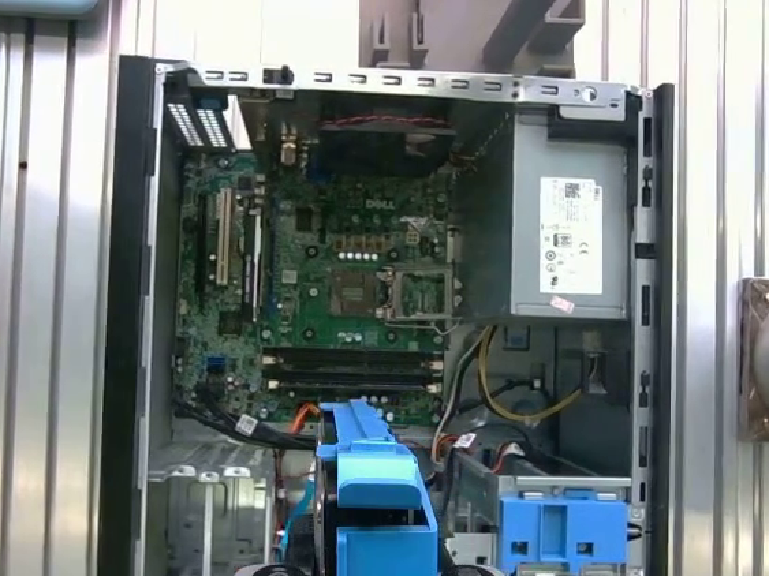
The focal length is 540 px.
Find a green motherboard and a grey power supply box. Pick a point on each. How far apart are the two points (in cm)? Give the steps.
Green motherboard: at (318, 291), depth ≈ 49.5 cm
Grey power supply box: at (545, 239), depth ≈ 36.0 cm
Difference in the image plane ≈ 15.6 cm
Depth difference = 49.5 − 36.0 = 13.5 cm
Straight-line distance = √(difference in the image plane² + depth difference²) = √(15.6² + 13.5²) = 20.6 cm
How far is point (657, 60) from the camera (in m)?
0.532
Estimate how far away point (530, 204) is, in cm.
36.1
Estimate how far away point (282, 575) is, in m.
0.115
